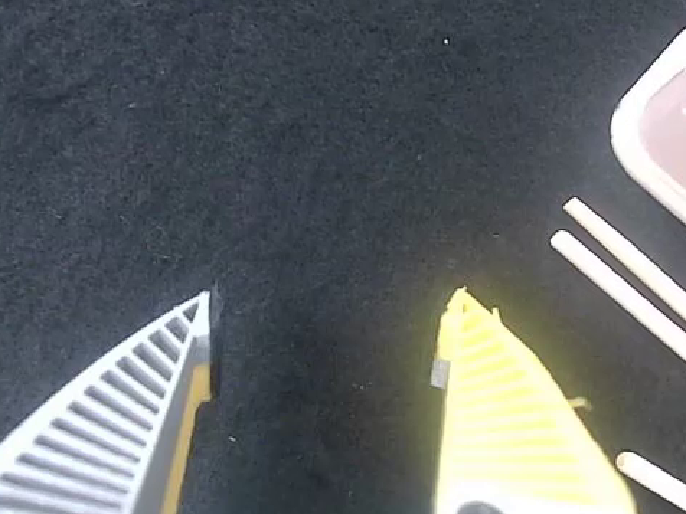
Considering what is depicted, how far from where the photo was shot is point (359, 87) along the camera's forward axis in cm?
19.5

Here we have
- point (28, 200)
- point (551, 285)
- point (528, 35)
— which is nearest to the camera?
point (28, 200)

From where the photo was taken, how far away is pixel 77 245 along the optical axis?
161 mm

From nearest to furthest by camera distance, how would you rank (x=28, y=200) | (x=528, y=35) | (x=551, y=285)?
(x=28, y=200)
(x=551, y=285)
(x=528, y=35)

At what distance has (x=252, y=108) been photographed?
0.184m

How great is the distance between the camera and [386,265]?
7.13 inches

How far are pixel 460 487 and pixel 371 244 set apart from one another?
0.102 meters

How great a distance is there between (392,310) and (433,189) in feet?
0.126

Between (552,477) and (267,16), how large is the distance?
0.500ft

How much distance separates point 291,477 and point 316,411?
0.016 meters

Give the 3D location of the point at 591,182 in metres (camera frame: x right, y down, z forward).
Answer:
(0.074, -0.023, 0.204)

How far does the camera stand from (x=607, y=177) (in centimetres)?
20.5

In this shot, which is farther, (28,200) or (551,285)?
(551,285)

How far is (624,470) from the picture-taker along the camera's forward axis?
18.1cm

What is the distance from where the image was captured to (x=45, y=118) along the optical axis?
0.167m

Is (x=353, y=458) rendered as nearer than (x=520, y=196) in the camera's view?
Yes

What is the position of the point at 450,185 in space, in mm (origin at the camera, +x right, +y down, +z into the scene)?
(31, -21, 193)

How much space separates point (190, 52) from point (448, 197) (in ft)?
0.281

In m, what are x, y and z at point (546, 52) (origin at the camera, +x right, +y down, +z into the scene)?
(0.065, -0.066, 0.215)

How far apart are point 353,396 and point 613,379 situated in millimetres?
72

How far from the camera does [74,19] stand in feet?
0.581

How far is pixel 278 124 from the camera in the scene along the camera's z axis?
0.606ft

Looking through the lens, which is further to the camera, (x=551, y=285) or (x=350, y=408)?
(x=551, y=285)
